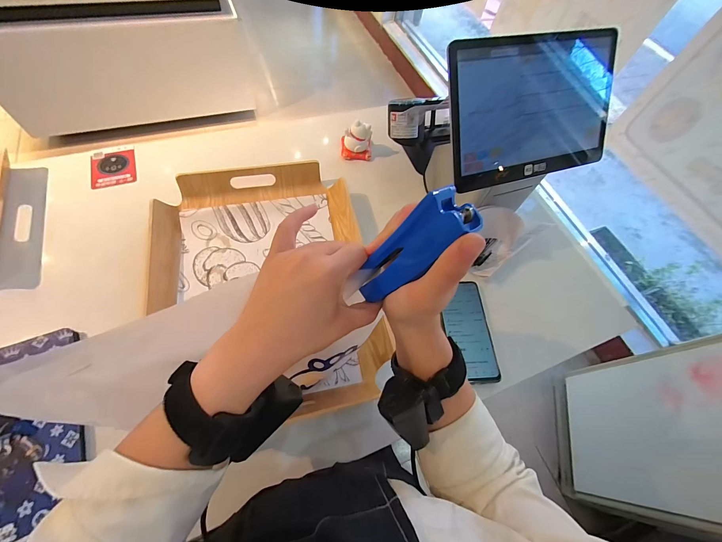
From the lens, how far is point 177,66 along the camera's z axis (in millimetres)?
1750

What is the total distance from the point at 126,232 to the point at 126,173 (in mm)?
143

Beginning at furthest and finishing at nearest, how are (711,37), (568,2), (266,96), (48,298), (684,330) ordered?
(266,96) → (684,330) → (568,2) → (711,37) → (48,298)

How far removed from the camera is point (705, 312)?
54.34 inches

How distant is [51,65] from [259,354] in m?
2.235

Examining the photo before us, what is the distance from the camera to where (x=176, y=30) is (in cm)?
159.8

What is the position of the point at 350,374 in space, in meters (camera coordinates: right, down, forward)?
(-0.015, 0.151, 0.443)

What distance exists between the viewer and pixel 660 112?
1.074 meters

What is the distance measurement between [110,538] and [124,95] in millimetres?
2334

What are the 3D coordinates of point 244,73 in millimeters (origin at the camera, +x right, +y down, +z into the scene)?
(-721, -1216, 1869)

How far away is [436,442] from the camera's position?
0.934 feet

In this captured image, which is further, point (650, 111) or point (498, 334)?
point (650, 111)

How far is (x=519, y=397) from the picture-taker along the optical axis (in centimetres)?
128.4

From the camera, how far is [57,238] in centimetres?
50.1

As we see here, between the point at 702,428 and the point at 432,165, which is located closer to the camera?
the point at 432,165

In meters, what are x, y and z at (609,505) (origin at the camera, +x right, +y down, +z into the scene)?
(0.869, 0.819, 1.061)

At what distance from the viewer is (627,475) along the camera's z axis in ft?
4.181

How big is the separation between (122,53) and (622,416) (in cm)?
291.8

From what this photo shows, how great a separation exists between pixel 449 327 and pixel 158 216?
1.666ft

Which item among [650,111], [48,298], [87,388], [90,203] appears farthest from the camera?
[650,111]

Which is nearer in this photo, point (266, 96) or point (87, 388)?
point (87, 388)

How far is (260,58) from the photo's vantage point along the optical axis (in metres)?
2.215

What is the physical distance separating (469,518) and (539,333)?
1.126ft
